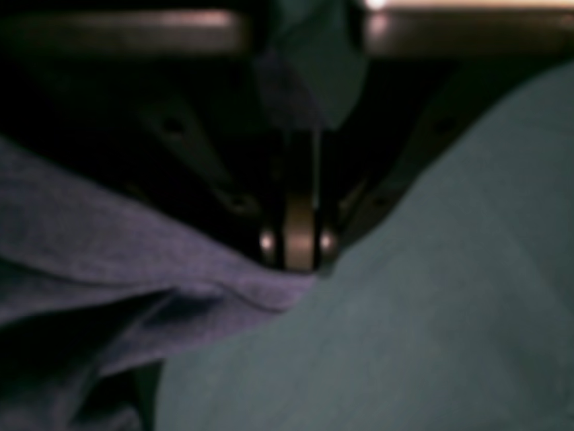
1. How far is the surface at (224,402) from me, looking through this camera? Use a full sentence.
The distance between the camera and the surface at (224,402) comes out to 14.7 centimetres.
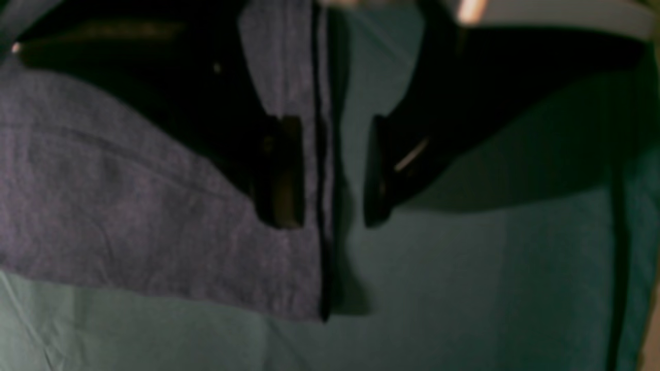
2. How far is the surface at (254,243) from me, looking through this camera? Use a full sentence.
The distance between the camera and the surface at (254,243) comes out to 15.2 centimetres.
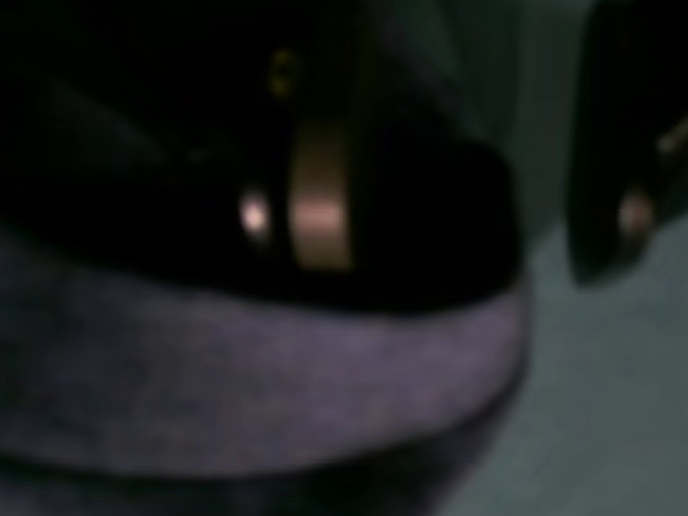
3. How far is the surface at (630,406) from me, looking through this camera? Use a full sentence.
The distance between the camera and the surface at (630,406) comes out to 14.5 centimetres.
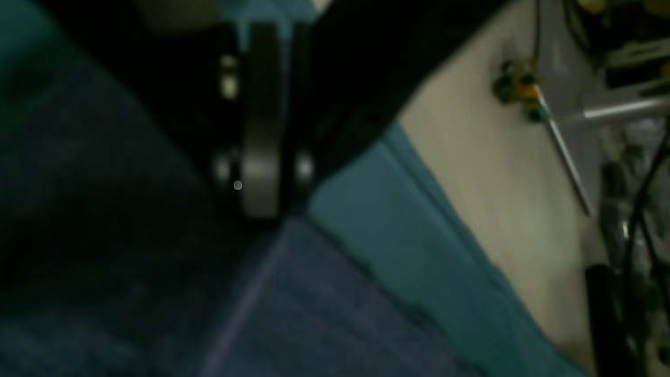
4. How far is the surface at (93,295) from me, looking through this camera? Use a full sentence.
The distance between the camera and the surface at (93,295) comes out to 15.6 centimetres.
